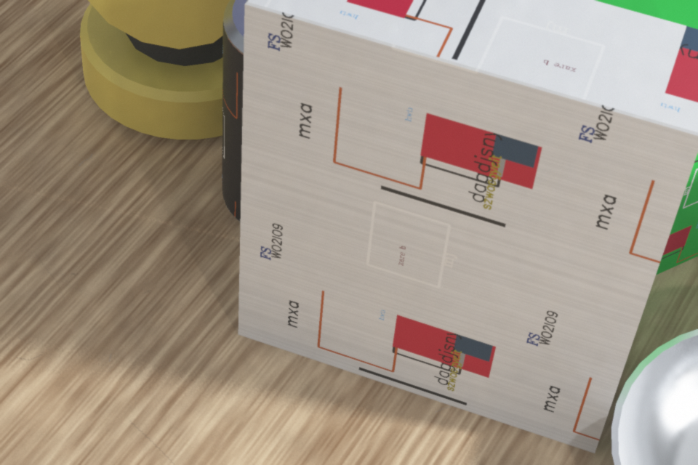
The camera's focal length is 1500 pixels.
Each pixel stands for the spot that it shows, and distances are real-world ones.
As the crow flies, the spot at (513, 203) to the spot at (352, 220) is 75 millimetres.
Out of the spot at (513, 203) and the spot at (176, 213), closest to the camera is the spot at (513, 203).
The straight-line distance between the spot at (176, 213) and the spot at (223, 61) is 99 millimetres.
